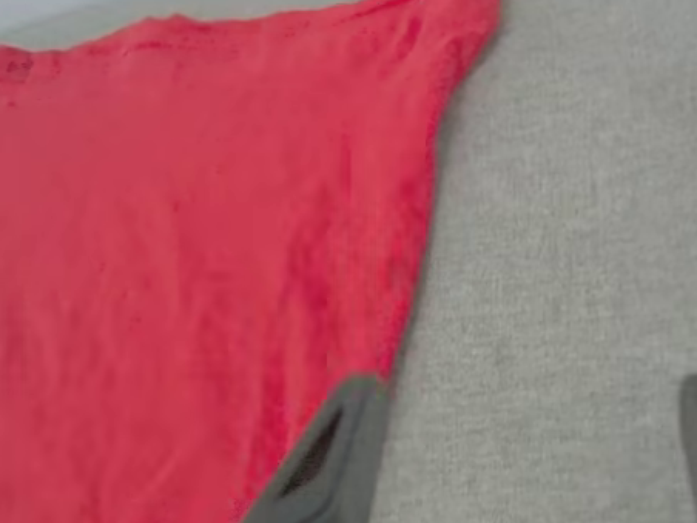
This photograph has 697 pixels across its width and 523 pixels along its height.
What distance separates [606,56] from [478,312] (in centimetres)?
11.6

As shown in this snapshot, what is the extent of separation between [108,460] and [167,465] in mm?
23

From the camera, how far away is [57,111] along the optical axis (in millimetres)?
408

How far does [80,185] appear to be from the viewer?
35.1cm

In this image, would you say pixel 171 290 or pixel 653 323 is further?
pixel 171 290

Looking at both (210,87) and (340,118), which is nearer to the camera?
(340,118)

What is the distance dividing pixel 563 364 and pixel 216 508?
107mm

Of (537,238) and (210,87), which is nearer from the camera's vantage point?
(537,238)

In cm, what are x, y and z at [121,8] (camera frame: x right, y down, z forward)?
(-12.5, -14.2, 48.3)

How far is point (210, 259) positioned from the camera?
28.6 centimetres

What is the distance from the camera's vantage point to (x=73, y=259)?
31.9 centimetres

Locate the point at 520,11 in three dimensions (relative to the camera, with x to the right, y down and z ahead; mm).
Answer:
(69, -101, 310)

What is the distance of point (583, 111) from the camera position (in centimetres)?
25.8

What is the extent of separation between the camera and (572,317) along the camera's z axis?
0.21 m

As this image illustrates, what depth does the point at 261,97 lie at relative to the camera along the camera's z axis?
1.108 ft

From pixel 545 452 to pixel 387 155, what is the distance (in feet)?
0.41

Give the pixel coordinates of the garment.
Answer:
(45, 318)

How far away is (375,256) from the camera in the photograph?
248 mm
